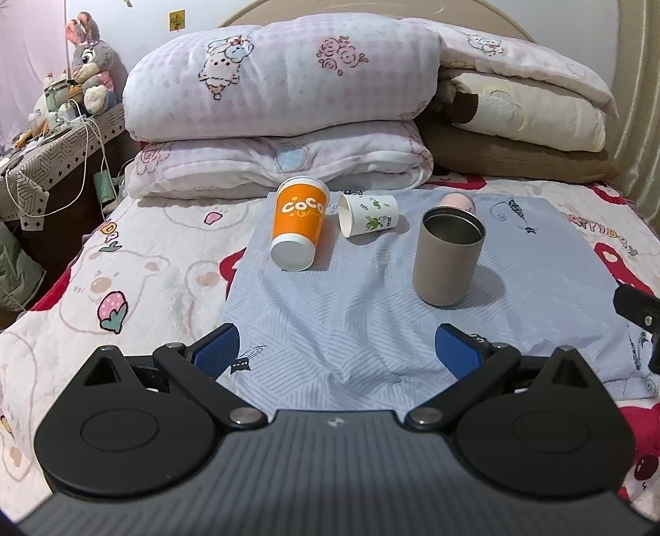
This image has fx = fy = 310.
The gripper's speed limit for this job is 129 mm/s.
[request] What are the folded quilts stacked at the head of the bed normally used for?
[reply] They are normally used to keep a person warm while sleeping.
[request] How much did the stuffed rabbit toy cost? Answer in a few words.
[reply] Can't tell from the photo.
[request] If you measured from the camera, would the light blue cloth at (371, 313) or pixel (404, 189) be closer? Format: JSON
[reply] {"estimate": "light blue cloth at (371, 313)"}
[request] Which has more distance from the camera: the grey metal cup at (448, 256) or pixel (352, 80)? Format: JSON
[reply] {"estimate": "pixel (352, 80)"}
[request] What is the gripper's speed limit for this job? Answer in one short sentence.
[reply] The gripper's speed limit is 129 mm/s.
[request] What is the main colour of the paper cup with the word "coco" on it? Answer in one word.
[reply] Orange
